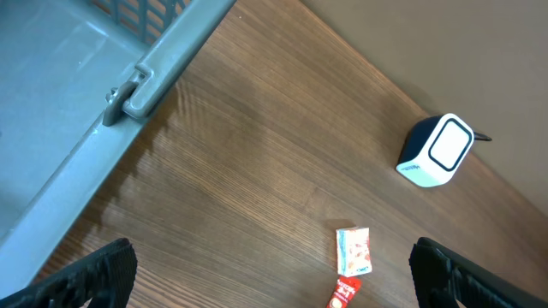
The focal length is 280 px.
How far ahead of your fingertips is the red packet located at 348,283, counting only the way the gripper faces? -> 9 inches
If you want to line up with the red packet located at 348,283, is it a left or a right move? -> right
